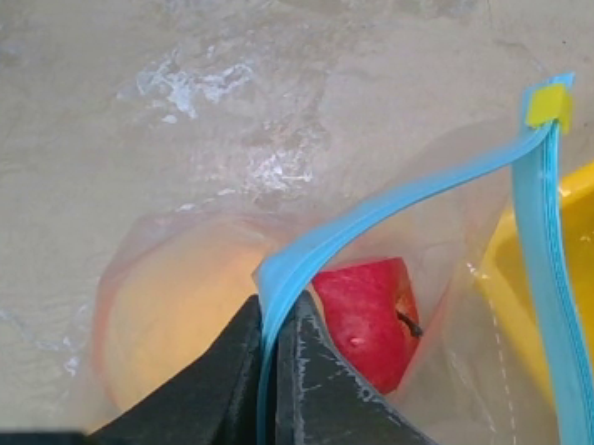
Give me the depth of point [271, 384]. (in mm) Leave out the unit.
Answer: 104
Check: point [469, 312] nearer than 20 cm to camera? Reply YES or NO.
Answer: NO
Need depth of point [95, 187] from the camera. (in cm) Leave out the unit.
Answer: 40.0
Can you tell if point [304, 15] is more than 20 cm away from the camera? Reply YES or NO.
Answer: YES
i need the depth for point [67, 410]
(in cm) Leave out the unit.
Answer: 37.1
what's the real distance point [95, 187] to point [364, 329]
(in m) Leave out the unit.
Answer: 0.192
